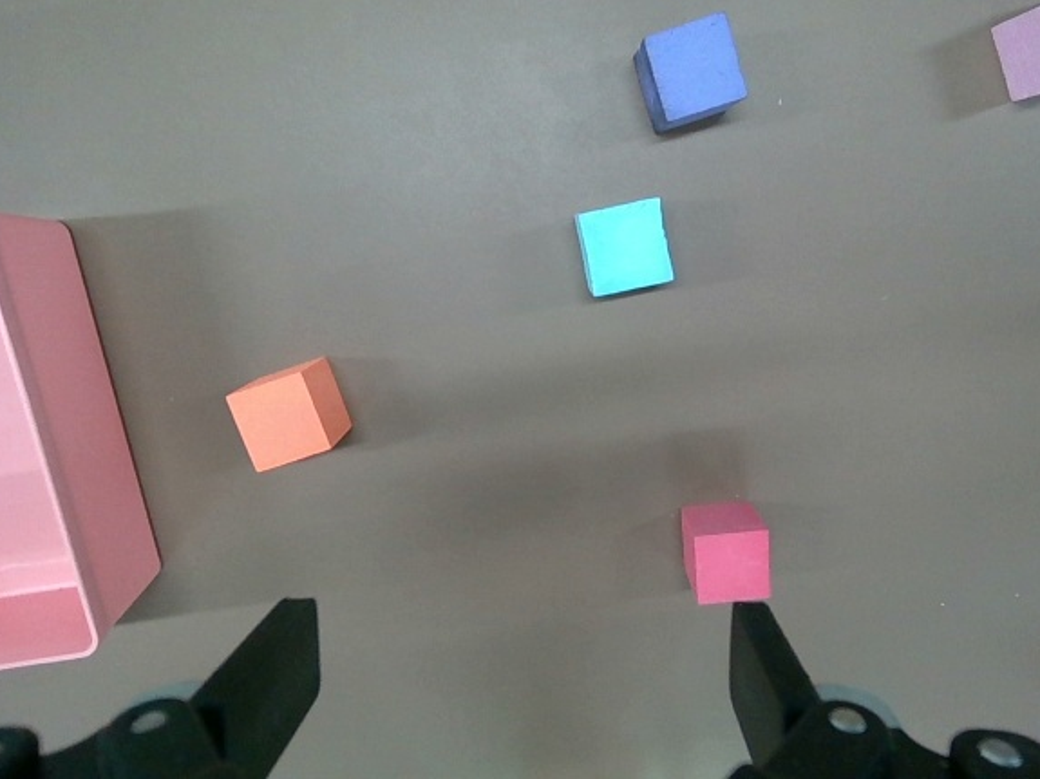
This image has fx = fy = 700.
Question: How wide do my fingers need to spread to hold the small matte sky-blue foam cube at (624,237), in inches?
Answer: Approx. 2.4 in.

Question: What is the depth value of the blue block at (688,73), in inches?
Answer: Approx. 18.7 in.

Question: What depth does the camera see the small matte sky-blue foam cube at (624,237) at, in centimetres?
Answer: Approx. 49.8 cm.

